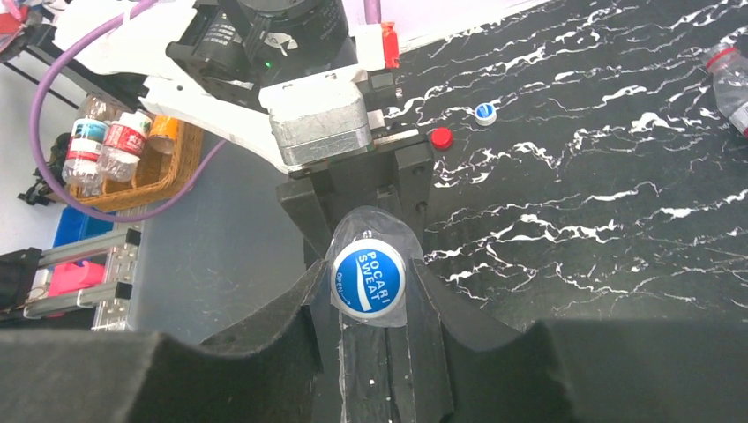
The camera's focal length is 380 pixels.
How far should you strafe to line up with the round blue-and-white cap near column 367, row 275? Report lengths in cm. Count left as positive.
+0.1
